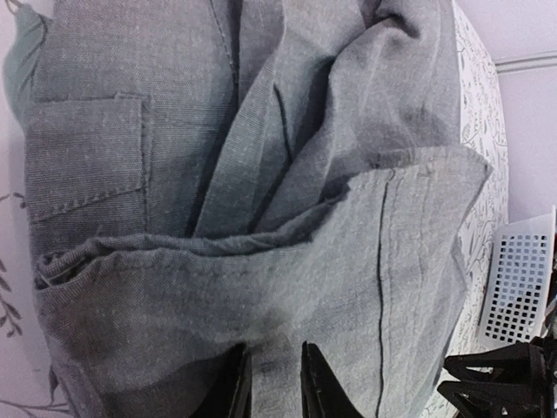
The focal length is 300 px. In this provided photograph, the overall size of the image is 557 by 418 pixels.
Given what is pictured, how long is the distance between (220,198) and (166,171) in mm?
17

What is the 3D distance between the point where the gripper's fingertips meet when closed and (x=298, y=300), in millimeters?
21

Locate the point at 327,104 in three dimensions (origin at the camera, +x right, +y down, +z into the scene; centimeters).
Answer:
(1.7, -3.3, 9.3)

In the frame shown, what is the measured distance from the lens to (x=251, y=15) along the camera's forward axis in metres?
0.077

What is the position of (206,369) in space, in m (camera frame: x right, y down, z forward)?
(-0.021, 0.050, 0.079)

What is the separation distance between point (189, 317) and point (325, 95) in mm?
86

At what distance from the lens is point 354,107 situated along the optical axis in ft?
0.350

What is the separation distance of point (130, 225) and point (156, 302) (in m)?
0.021

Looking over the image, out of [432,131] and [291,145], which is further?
[432,131]

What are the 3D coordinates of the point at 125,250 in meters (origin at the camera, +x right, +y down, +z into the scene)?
(-0.037, 0.011, 0.066)

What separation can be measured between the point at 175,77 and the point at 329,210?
60 millimetres

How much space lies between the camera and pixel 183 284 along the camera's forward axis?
7.3 cm

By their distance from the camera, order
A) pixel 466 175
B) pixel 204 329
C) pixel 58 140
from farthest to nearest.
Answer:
pixel 466 175, pixel 204 329, pixel 58 140

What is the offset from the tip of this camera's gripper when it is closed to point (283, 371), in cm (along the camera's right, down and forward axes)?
(0.2, 0.8, 0.1)

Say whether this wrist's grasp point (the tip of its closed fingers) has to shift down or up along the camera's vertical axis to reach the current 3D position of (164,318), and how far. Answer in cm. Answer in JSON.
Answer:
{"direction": "up", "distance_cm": 2.2}

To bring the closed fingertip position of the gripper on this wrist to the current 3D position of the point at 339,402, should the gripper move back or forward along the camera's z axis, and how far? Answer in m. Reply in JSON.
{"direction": "back", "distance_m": 0.035}

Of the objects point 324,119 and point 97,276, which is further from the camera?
point 324,119

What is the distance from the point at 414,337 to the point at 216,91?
0.500 feet

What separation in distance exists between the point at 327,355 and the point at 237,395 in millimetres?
51

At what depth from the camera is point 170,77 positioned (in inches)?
2.71

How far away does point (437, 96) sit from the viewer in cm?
17.3

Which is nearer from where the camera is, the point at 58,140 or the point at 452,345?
the point at 58,140

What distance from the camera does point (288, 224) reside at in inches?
3.51

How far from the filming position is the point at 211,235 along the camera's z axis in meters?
0.081

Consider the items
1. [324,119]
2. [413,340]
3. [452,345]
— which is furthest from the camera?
[452,345]

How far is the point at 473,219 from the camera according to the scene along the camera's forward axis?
0.294 metres

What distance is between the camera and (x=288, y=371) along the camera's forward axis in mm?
96
